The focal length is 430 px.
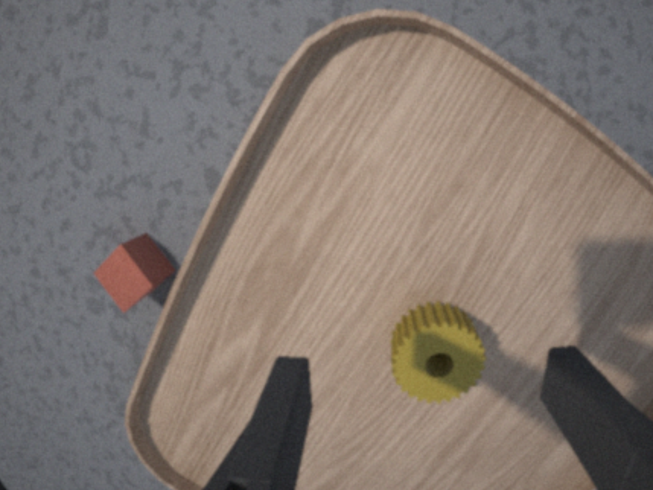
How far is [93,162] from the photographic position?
0.611ft

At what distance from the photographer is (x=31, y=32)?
0.174 m

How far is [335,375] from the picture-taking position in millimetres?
194

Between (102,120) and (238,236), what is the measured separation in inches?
3.52

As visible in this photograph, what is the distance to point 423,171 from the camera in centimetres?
16.6

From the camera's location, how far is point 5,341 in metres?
0.227

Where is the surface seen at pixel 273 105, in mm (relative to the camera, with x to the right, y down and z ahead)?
(-21, -55, 161)

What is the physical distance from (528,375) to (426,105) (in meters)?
0.134

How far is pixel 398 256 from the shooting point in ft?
0.577

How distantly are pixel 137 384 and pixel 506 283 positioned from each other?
18.5cm

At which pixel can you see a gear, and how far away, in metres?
(430, 340), 0.159 metres

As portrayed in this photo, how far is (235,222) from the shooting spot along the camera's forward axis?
0.594 feet

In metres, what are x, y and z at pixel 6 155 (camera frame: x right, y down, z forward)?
(-0.184, -0.049, 0.193)

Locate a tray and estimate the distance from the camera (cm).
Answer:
[385,229], 17.4 cm

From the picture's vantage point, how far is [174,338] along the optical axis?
0.657 ft

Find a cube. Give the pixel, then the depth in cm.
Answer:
[133, 271], 17.2 cm
